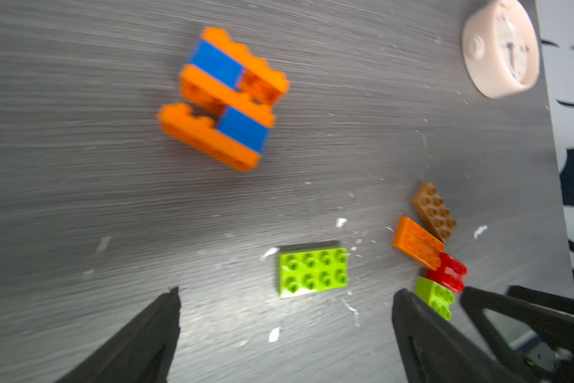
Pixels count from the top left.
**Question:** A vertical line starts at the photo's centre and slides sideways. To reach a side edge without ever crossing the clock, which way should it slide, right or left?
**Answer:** left

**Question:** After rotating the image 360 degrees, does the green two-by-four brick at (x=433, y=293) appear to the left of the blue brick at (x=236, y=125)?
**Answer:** no

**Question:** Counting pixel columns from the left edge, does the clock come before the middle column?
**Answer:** no

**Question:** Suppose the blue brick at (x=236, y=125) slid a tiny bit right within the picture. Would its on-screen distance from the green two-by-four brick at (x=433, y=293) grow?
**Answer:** no

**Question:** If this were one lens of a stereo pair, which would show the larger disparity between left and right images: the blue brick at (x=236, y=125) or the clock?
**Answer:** the blue brick

